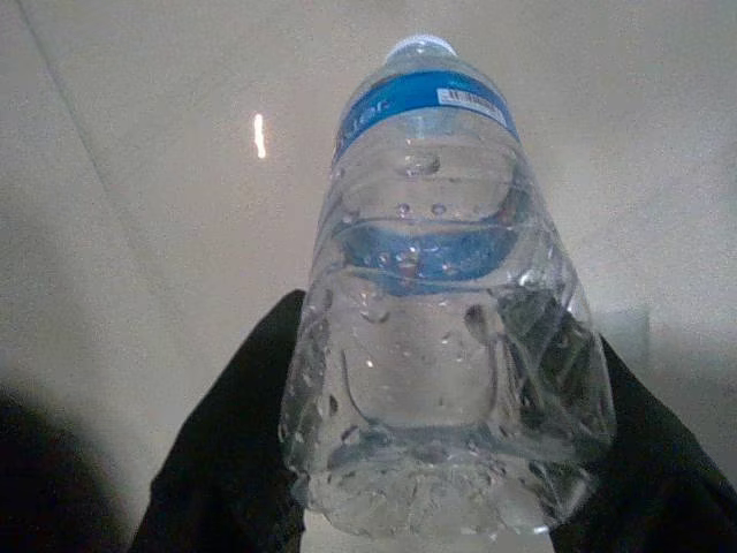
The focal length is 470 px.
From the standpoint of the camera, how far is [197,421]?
6.3 centimetres

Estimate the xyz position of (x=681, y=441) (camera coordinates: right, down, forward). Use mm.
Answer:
(42, 23, 63)

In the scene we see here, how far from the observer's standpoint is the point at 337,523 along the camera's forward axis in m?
0.07

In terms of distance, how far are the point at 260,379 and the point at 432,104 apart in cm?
9.7

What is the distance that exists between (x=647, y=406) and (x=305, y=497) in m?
0.05

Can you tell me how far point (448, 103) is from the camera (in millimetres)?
132

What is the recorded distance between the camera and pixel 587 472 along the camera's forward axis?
0.06 metres

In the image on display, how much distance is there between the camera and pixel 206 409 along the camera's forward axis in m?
0.07

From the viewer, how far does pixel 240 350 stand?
8.1cm

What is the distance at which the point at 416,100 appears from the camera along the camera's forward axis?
0.14m

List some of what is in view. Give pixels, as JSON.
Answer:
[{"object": "clear plastic water bottle", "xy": [445, 311]}]

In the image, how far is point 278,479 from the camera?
0.223 ft

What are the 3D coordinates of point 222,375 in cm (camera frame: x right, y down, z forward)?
(-2.5, 1.7, 7.7)
